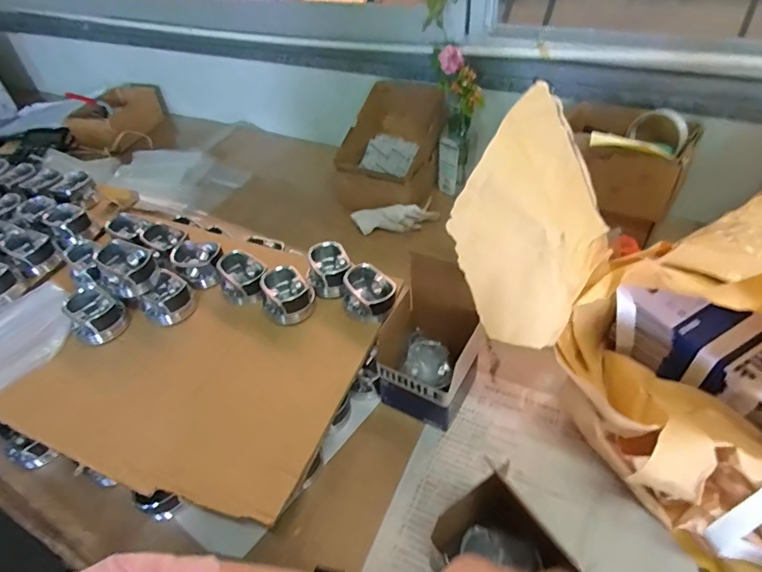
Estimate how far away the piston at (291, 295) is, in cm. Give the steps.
Edge pixels: (288, 265), (288, 325)
Physical size: about 8.8 cm
Size in pixels = 325 - 265 = 60 px
Focal length: about 470 px
Depth = focal length * physical size / size in pixels = 470 * 8.8 / 60 = 68.9 cm
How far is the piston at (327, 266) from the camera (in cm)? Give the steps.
Edge pixels: (330, 240), (330, 298)
Physical size: about 8.8 cm
Size in pixels = 298 - 240 = 58 px
Depth = focal length * physical size / size in pixels = 470 * 8.8 / 58 = 71.3 cm
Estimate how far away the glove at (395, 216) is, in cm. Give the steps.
Edge pixels: (357, 227), (438, 212)
Physical size: about 15.5 cm
Size in pixels = sqrt((438 - 357)^2 + (227 - 212)^2) = 82 px
Depth = focal length * physical size / size in pixels = 470 * 15.5 / 82 = 88.8 cm
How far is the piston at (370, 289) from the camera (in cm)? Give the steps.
Edge pixels: (367, 263), (367, 321)
Physical size: about 8.3 cm
Size in pixels = 321 - 263 = 58 px
Depth = focal length * physical size / size in pixels = 470 * 8.3 / 58 = 67.3 cm
